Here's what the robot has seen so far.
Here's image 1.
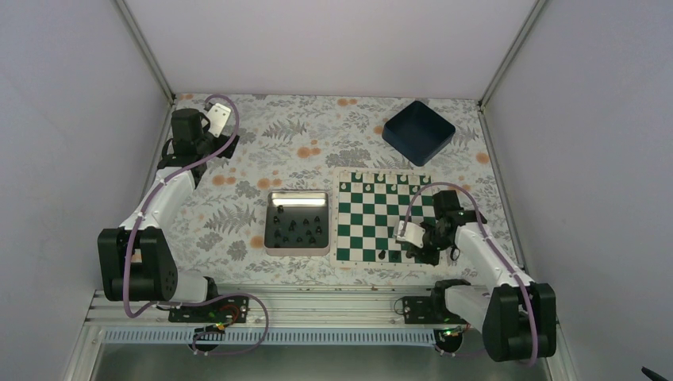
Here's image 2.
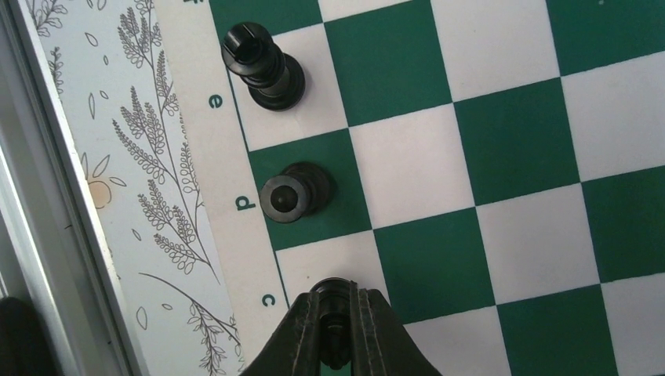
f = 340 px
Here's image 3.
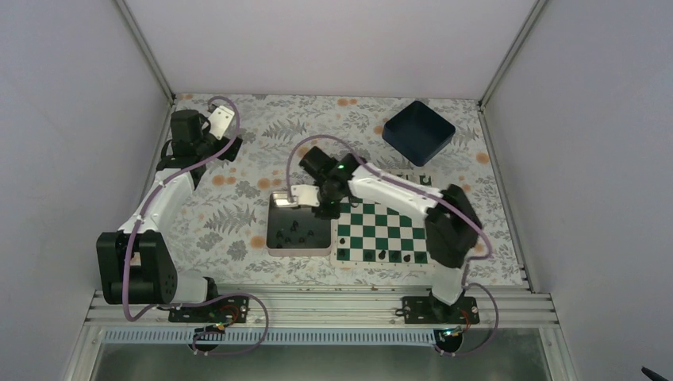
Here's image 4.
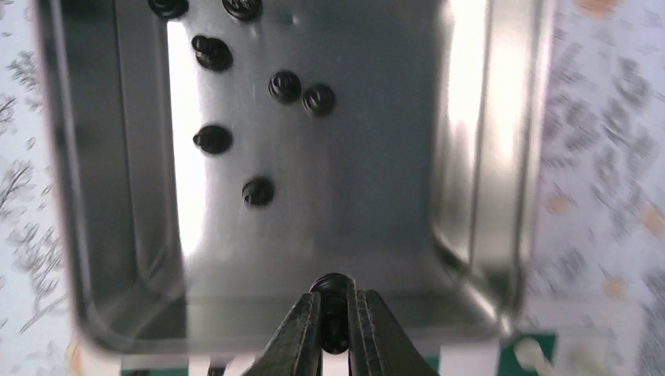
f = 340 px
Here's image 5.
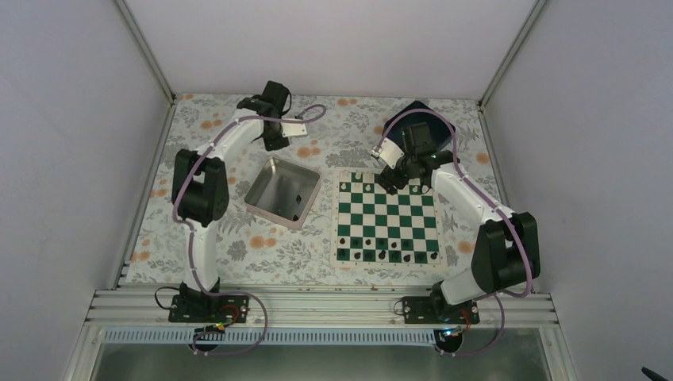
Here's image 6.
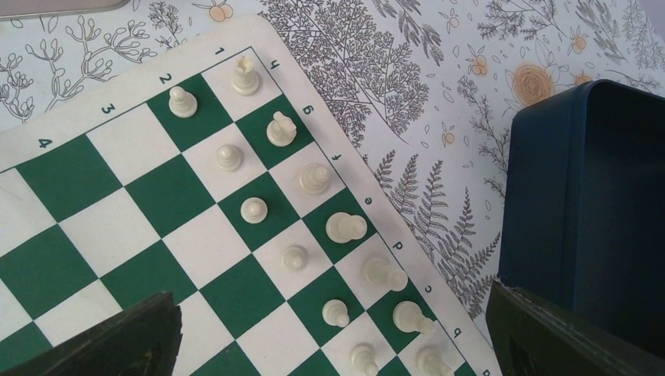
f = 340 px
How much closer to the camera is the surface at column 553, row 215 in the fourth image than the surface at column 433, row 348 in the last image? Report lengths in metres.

0.033

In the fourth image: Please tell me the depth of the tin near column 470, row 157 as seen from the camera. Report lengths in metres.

0.181

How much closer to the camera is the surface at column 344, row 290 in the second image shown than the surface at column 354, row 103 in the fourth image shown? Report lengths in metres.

0.064

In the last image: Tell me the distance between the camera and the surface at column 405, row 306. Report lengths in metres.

0.223

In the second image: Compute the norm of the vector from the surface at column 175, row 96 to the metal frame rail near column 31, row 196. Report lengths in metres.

0.069

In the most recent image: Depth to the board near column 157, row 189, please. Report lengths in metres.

0.197

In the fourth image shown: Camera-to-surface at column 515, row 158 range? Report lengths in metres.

0.168

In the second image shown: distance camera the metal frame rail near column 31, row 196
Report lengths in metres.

0.127

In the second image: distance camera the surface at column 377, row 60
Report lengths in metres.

0.116

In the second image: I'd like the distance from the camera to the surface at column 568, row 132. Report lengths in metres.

0.114

